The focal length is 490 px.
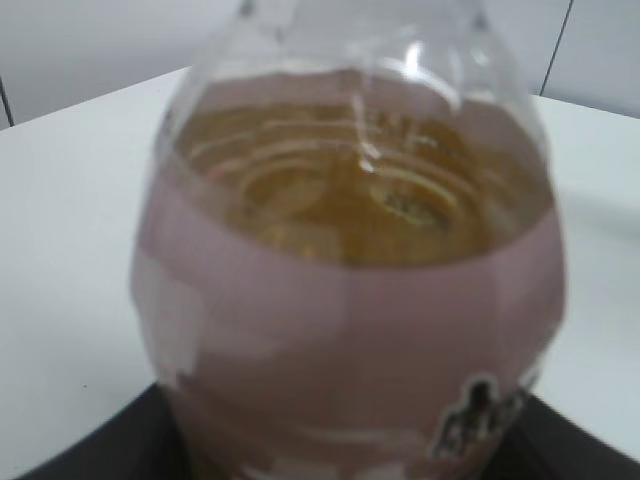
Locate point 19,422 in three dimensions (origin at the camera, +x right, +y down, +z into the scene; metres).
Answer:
(-0.114, 0.075, 0.188)

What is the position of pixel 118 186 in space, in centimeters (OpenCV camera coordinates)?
(-13.3, -2.4, 32.6)

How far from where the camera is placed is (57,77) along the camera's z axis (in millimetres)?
513

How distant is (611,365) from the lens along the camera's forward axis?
24.3cm

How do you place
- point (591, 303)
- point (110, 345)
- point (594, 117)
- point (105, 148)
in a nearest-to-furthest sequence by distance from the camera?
point (110, 345), point (591, 303), point (105, 148), point (594, 117)

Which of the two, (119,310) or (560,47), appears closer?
(119,310)

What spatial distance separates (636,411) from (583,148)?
0.298 metres

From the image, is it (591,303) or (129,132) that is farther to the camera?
(129,132)

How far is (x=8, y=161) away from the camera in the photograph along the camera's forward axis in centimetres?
33.9

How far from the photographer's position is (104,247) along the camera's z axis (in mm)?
275

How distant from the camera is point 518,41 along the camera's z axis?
60.1cm

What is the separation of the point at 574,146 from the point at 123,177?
39.1 cm

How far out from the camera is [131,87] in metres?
0.467

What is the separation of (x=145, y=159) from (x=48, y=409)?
0.205 metres

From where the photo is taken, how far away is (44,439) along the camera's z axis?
0.601 feet

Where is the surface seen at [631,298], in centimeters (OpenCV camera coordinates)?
(18.0, 4.3, 28.7)

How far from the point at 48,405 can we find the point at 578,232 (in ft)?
1.064

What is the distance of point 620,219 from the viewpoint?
36.0 cm

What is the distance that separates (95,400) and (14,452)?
0.101ft

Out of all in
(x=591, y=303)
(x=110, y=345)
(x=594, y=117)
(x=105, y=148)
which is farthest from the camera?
(x=594, y=117)

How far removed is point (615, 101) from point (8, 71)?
0.643 meters

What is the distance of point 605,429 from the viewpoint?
0.696 ft

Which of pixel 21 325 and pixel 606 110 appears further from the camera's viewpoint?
pixel 606 110
